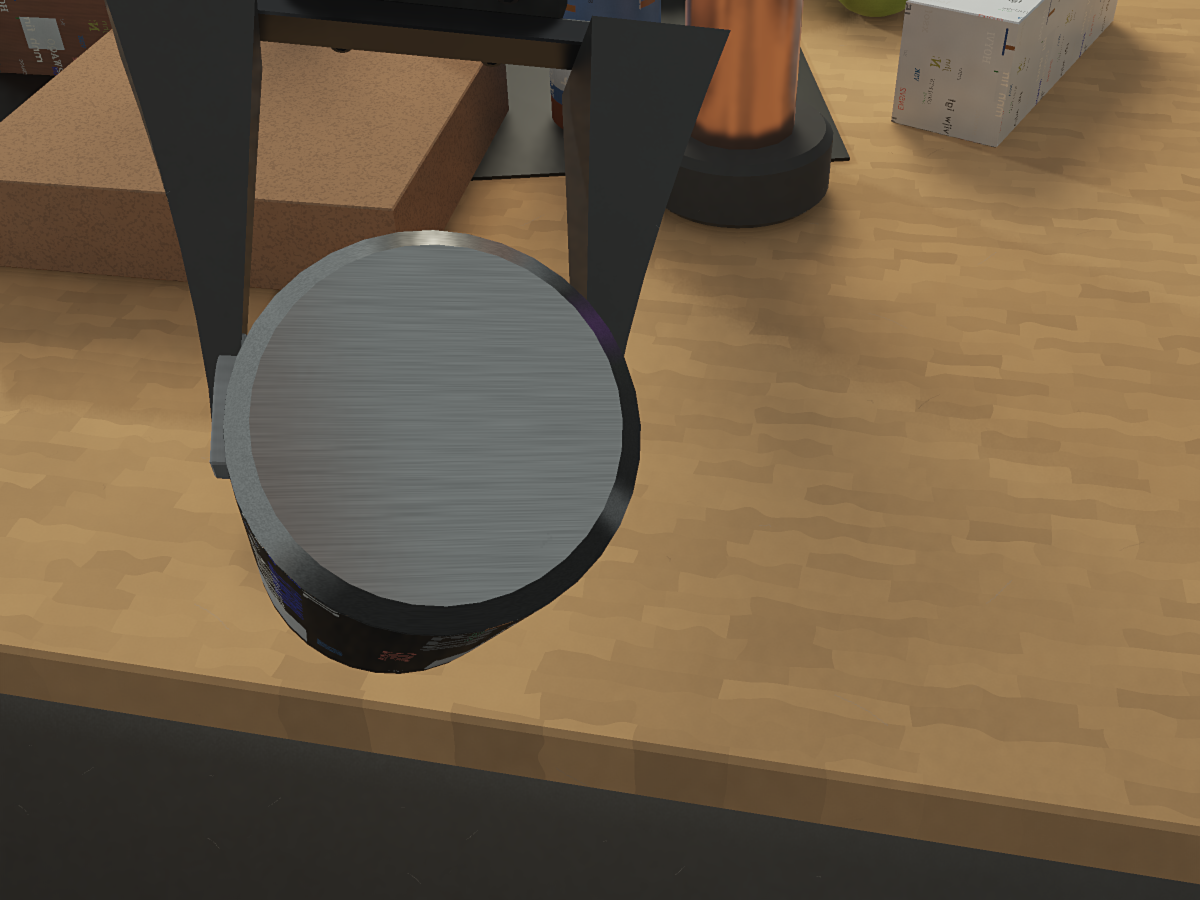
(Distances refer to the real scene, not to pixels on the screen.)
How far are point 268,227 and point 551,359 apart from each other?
42.7cm

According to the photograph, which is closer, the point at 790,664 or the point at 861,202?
the point at 790,664

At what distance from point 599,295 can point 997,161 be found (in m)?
0.506

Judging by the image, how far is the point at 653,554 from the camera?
482mm

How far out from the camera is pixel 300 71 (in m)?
0.700

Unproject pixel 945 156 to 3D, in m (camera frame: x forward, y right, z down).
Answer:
(0.715, 0.189, -0.161)

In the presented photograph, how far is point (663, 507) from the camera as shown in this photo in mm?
502

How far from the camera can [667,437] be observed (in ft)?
1.754

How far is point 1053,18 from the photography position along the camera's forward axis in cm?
72.7

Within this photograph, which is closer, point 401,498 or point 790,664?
point 401,498

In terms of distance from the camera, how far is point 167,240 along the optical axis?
617 mm

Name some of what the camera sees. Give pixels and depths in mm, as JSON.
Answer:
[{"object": "can", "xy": [427, 446], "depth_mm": 202}]

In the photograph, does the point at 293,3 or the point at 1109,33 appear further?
the point at 1109,33

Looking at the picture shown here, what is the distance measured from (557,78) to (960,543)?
381mm

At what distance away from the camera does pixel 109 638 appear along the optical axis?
45.7 centimetres

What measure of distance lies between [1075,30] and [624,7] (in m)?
0.283

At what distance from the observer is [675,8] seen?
2.897 ft

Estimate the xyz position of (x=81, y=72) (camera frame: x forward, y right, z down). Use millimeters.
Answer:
(707, -280, -204)
